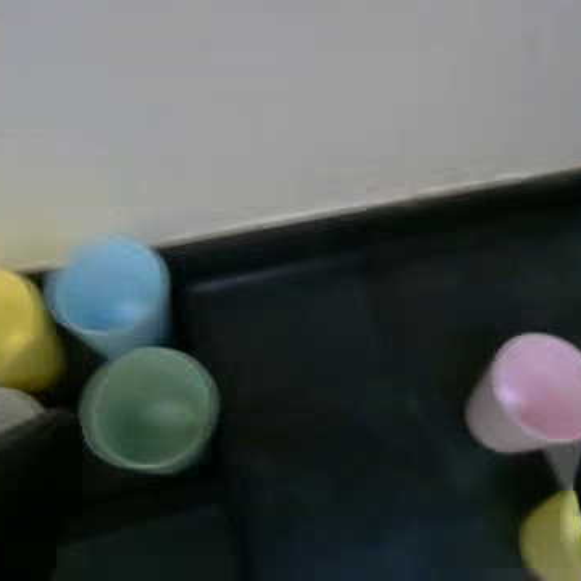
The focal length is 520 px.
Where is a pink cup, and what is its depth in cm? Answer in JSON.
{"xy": [536, 392], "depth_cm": 38.8}
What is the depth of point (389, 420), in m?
0.410
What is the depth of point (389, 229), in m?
0.469
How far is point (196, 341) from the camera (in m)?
0.418
